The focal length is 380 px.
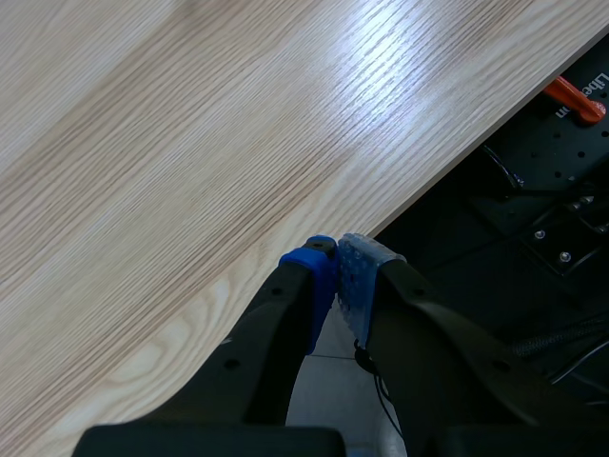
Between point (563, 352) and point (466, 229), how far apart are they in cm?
14.4

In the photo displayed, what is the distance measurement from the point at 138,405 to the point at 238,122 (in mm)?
172

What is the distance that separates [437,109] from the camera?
0.195 m

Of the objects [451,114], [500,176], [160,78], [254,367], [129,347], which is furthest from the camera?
[500,176]

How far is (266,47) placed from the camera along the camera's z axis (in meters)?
0.227

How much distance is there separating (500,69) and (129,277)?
23.6 centimetres

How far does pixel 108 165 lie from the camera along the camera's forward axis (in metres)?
0.243

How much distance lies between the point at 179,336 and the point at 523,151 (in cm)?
36.2

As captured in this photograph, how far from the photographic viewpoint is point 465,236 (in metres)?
0.388

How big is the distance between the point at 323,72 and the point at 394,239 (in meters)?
0.224

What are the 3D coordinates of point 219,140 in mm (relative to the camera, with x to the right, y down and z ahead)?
(-53, -57, 225)

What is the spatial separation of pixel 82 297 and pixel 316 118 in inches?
7.09

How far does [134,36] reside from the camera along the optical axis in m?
0.256

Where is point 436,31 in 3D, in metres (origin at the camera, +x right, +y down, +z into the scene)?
(0.070, -0.111, 0.201)

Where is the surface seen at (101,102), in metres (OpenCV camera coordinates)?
(-0.141, -0.091, 0.254)

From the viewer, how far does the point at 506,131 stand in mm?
379

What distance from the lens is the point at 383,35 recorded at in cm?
20.9

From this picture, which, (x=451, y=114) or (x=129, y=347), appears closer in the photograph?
(x=451, y=114)

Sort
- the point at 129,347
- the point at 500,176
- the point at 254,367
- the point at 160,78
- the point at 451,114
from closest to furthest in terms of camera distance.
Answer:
the point at 254,367, the point at 451,114, the point at 129,347, the point at 160,78, the point at 500,176

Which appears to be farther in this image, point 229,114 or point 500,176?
point 500,176

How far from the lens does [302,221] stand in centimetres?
20.3

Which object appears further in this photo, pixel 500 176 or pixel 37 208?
pixel 500 176

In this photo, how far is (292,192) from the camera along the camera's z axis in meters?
0.207
